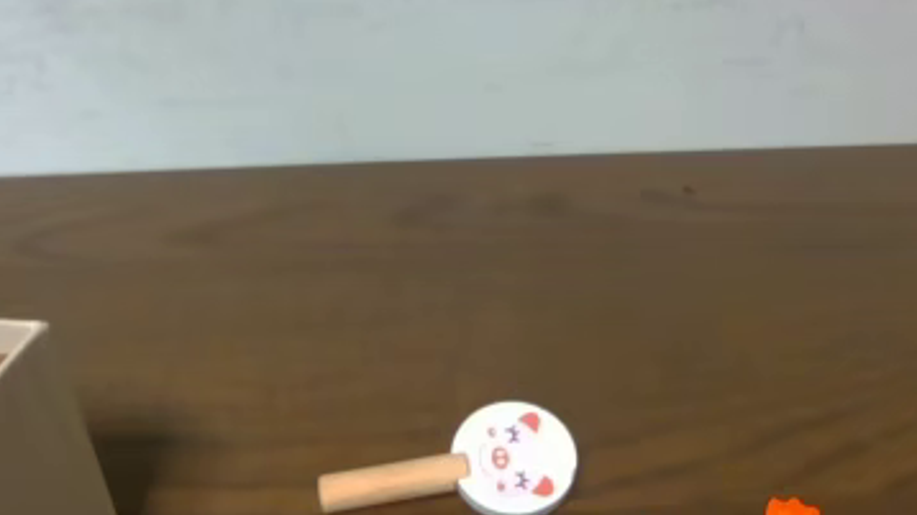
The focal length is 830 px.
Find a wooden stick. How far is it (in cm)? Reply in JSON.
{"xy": [416, 477], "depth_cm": 32.5}
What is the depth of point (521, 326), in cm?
43.5
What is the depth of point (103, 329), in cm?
43.8
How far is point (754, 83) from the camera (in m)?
0.599
